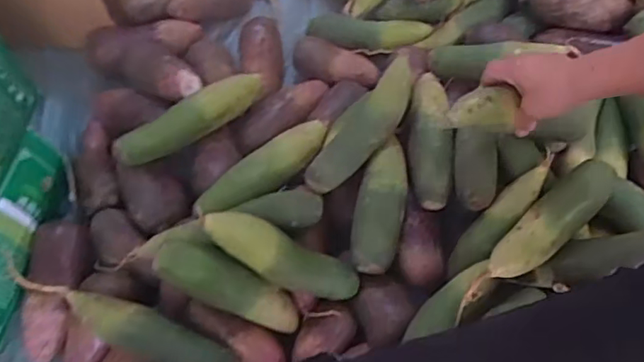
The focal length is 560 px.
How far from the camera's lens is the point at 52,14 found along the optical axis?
3.027 feet

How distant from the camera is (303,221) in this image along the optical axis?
689mm

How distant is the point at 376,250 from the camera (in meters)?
0.66

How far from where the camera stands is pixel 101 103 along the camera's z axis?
0.85 metres

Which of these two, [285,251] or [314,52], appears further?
[314,52]

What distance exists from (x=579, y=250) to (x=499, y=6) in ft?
1.61

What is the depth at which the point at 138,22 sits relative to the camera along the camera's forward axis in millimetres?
962

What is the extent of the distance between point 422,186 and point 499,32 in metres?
0.33

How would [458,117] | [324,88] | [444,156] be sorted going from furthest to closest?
1. [324,88]
2. [444,156]
3. [458,117]

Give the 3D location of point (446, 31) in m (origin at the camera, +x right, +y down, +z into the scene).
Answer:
(0.206, -0.244, 0.909)

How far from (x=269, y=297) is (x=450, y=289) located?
0.21 meters

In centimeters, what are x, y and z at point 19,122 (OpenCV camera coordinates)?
(-36.3, -6.9, 72.3)

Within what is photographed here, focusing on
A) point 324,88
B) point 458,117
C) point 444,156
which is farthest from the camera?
point 324,88

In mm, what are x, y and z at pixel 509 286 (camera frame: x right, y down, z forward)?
(231, 129, 660)

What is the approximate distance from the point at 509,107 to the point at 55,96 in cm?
70.6

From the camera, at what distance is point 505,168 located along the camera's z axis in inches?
28.64

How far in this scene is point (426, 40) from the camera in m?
0.90

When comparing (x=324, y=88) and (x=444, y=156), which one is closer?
(x=444, y=156)

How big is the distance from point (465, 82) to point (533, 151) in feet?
0.53

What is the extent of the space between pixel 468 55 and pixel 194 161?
41.9 centimetres

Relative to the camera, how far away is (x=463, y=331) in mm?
384

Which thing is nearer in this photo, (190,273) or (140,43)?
(190,273)

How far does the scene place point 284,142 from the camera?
2.420 ft
